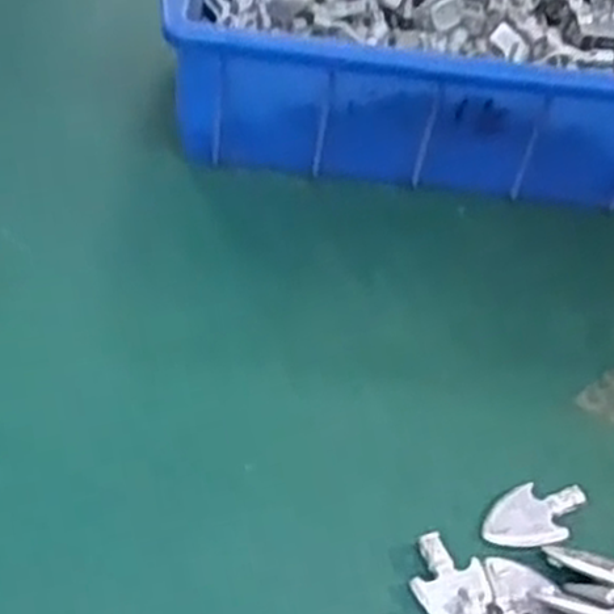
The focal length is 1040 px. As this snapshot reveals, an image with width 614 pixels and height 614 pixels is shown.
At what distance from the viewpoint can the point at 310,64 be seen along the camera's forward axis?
451 millimetres

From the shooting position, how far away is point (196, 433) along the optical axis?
38.6 cm

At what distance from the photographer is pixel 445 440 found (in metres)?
0.405

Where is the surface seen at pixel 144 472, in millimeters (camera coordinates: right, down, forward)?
(-59, 61, 374)

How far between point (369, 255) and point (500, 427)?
100mm

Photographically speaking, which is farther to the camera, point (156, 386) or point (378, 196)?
point (378, 196)

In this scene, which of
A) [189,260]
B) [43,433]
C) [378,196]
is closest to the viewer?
[43,433]

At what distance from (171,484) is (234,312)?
3.37 inches

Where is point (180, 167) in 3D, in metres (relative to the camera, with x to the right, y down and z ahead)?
(-0.058, -0.063, 0.483)

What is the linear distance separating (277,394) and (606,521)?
132mm

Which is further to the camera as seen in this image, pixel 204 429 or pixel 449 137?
pixel 449 137

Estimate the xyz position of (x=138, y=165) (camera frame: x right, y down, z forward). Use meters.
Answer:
(-0.077, -0.063, 0.478)

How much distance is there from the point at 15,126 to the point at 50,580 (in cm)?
23.1

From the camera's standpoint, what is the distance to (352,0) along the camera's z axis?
496 millimetres

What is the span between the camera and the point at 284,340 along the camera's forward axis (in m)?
0.423

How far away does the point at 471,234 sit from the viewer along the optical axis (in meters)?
0.485

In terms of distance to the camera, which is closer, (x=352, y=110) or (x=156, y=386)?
(x=156, y=386)

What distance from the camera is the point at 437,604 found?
1.128 ft

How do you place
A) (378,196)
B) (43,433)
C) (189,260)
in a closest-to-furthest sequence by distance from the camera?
(43,433)
(189,260)
(378,196)

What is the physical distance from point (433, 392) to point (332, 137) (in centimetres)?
13.1

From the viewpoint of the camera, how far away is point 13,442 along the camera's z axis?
1.228ft

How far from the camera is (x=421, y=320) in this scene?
44.7cm

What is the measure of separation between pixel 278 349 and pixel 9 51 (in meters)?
0.221
